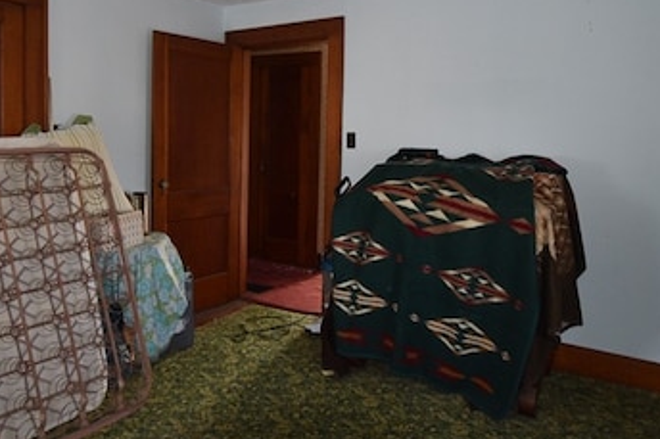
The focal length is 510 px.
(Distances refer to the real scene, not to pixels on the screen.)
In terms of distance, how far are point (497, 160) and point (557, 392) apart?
1.27 m

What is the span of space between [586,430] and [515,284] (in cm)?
77

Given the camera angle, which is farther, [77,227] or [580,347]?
[580,347]

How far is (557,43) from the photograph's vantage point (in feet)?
9.21

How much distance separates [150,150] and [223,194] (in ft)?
2.26

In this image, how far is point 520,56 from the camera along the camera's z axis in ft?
9.55

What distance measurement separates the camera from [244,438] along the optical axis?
2292 millimetres

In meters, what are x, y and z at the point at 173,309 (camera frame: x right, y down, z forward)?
(-0.89, 0.49, 2.90)

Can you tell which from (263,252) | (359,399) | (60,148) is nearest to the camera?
(60,148)

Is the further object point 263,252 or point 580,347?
point 263,252

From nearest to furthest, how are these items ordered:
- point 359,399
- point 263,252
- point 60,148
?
point 60,148 < point 359,399 < point 263,252

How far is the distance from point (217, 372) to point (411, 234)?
131 centimetres

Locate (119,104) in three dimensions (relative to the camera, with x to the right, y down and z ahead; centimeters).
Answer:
(-138, -76, 317)

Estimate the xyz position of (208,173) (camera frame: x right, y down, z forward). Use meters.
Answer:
(-0.91, -0.36, 3.70)

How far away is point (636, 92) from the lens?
2.69 m

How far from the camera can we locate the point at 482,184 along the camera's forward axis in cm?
236

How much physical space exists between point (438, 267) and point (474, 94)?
1.24m

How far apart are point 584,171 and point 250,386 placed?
214cm

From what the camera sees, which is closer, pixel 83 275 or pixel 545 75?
pixel 83 275

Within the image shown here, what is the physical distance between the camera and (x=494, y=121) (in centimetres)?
304

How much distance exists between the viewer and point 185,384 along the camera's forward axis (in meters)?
2.71

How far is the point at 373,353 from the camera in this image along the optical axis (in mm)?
2653

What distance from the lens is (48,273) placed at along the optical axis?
2.16 metres
